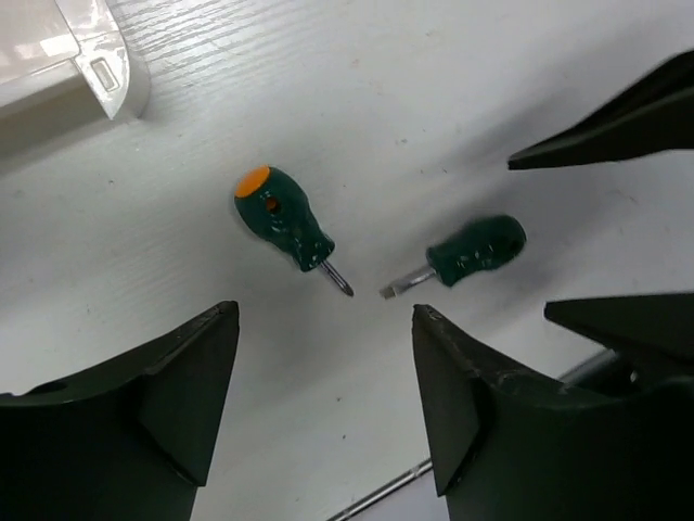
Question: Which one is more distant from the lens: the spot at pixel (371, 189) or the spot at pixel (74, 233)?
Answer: the spot at pixel (371, 189)

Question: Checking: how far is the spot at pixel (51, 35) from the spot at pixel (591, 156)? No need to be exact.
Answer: around 0.23 metres

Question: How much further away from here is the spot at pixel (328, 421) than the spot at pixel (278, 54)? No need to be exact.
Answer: around 0.09 metres

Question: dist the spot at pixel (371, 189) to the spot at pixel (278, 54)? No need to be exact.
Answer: around 0.09 metres

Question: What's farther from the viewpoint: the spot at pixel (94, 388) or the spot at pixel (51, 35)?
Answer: the spot at pixel (51, 35)

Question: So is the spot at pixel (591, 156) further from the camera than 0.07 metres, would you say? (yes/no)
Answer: yes

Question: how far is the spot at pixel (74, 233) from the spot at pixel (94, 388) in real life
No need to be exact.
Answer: around 0.17 metres

